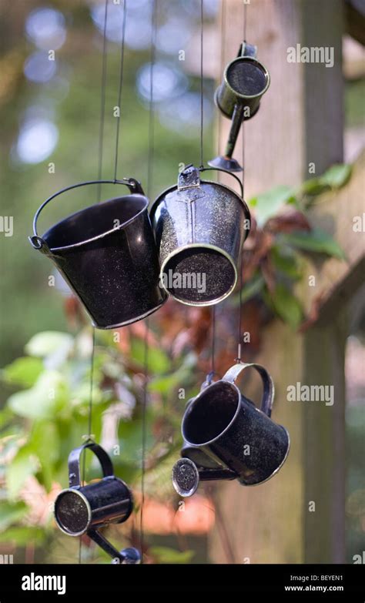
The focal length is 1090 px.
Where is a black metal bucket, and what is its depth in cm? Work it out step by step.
Pixel: (108, 256)
Edges: (77, 184), (134, 321)
Apparent span = √((134 - 77)² + (321 - 184)²) = 148 px
Real span ≈ 7.8 cm
Distance from the camera = focal length × real span / apparent span = 1090 × 7.8 / 148 = 57.4 cm
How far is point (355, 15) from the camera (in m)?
0.830
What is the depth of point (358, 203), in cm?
73.9
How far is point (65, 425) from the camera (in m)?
0.819
